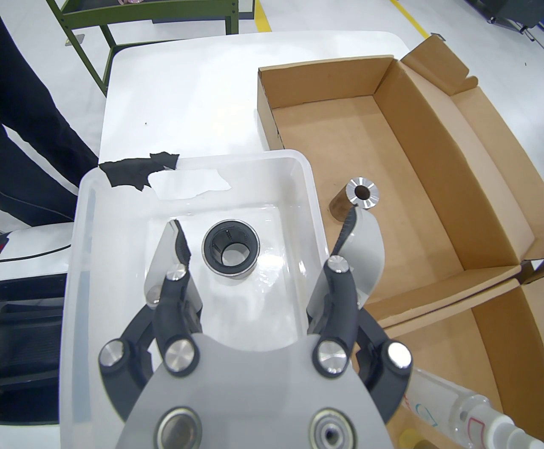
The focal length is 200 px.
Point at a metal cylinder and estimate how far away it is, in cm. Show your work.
Position in the image: (359, 192)
Opposite edges: (329, 209), (375, 186)
Size in pixels = sqrt((375 - 329)^2 + (209 - 186)^2) = 51 px
True size ≈ 6.0 cm
Distance from the camera = focal length * true size / size in pixels = 200 * 6.0 / 51 = 23.5 cm
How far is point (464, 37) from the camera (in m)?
1.52
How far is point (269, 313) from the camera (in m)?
0.23
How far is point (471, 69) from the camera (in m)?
1.35
